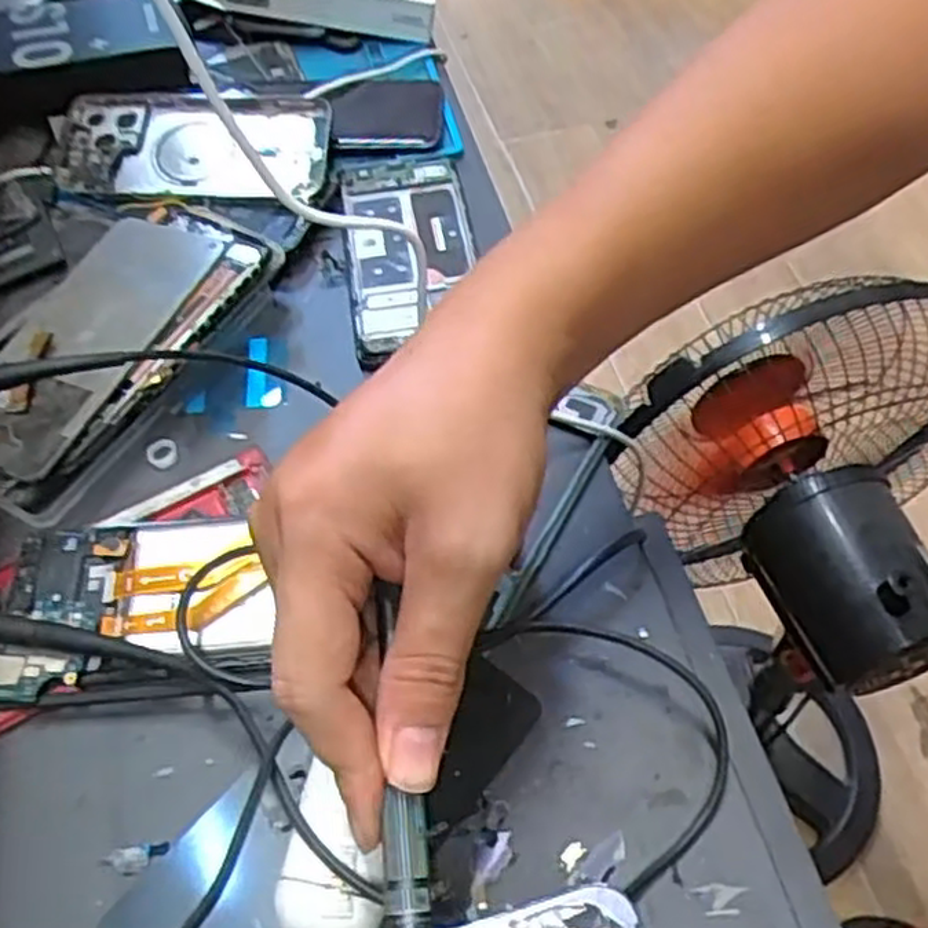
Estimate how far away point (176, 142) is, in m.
0.57
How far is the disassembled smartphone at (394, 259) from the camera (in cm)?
52.4
